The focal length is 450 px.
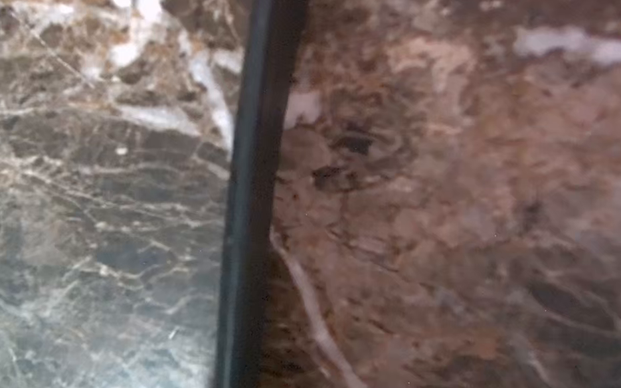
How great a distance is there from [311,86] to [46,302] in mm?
80

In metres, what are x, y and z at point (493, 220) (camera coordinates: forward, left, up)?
(0.093, -0.033, -0.005)

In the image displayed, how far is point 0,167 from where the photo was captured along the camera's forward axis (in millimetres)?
101

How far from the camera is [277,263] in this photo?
9.6 cm

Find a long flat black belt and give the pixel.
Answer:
(247,120)

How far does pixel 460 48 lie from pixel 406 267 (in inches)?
1.61

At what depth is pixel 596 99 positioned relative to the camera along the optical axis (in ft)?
0.298

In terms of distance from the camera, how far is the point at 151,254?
98mm

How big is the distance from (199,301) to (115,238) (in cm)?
2.4

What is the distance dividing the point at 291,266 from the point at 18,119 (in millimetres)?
75

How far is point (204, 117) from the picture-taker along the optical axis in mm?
96

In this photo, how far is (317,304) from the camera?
96 mm

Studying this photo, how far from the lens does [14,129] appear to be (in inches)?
3.94

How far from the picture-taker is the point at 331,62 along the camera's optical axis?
0.094 meters

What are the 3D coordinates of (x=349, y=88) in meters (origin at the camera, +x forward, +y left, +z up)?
(0.094, -0.007, 0.020)
